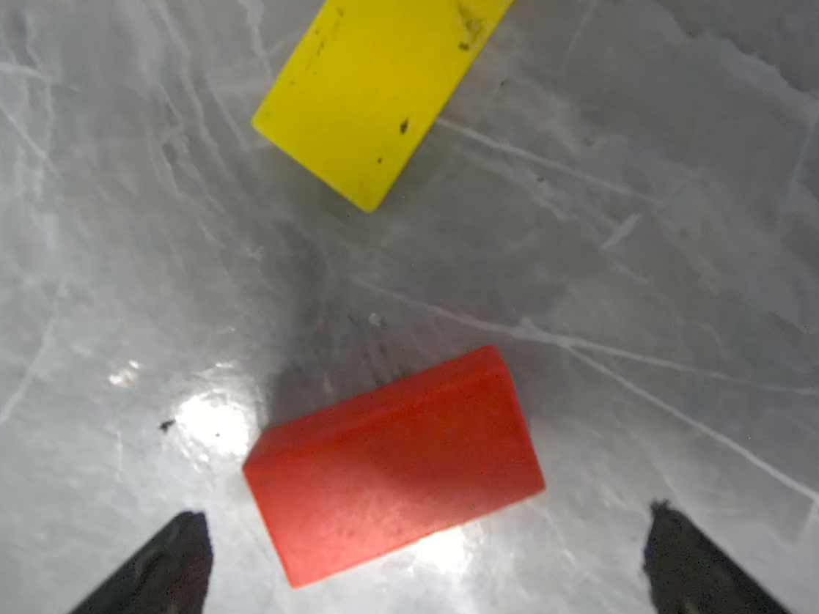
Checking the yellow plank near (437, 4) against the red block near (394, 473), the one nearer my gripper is the red block.
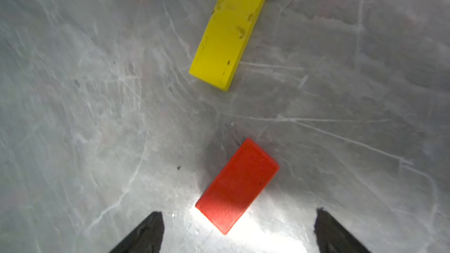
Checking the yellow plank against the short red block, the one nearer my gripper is the short red block.
